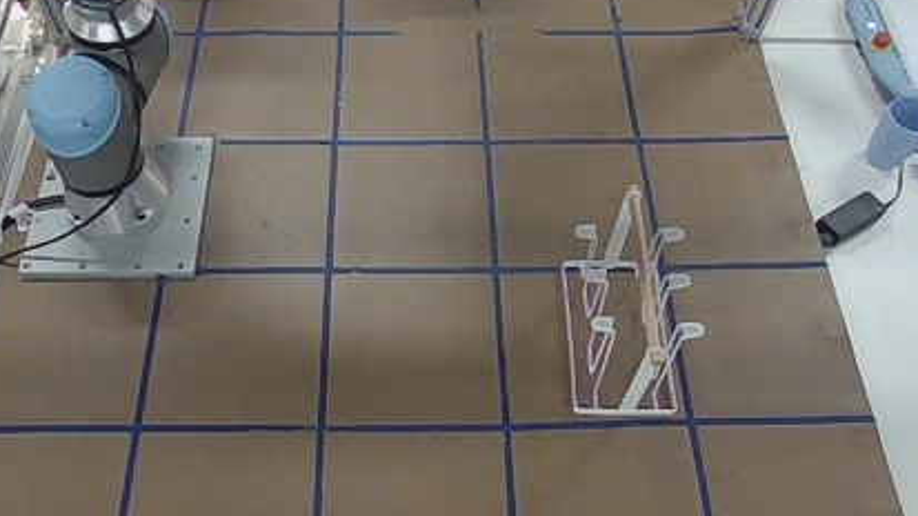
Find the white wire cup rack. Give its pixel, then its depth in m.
(623, 343), 1.117 m
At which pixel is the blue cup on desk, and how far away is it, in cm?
(903, 123), 129.5 cm
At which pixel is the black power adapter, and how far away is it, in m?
(832, 225), 1.274 m
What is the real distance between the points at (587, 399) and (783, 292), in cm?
33.4
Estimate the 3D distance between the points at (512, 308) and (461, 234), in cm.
14.5
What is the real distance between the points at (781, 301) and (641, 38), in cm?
53.6
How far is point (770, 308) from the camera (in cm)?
114.7
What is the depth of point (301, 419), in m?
1.07
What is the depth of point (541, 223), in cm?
122.2
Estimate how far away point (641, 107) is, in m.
1.33
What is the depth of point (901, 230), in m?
1.30
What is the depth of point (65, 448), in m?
1.05
